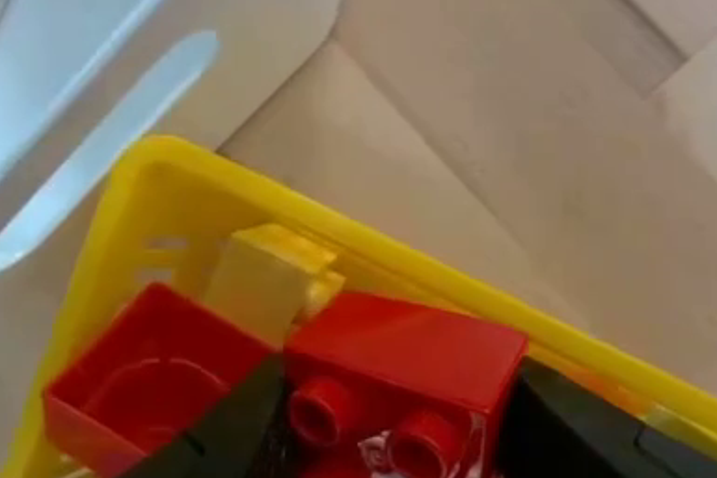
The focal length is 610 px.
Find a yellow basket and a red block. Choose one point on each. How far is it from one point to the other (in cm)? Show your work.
Yellow basket: pixel (187, 196), depth ≈ 11.2 cm
Red block: pixel (170, 358), depth ≈ 11.0 cm
Difference across the image ≈ 3.0 cm
Depth difference = 11.2 − 11.0 = 0.2 cm
Distance = √(difference across the image² + depth difference²) = √(3.0² + 0.2²) = 3.0 cm
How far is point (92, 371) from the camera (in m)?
0.105
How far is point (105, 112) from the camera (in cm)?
8.5
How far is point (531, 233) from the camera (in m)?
0.148
